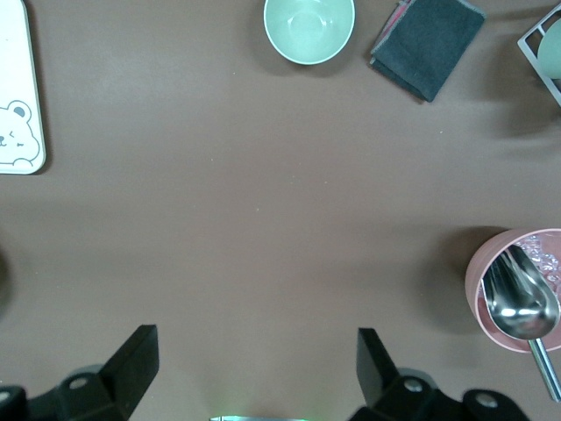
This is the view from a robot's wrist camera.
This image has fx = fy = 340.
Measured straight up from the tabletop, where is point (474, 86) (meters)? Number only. 0.000
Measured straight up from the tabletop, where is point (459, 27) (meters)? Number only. 0.015
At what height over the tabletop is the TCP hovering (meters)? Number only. 0.393
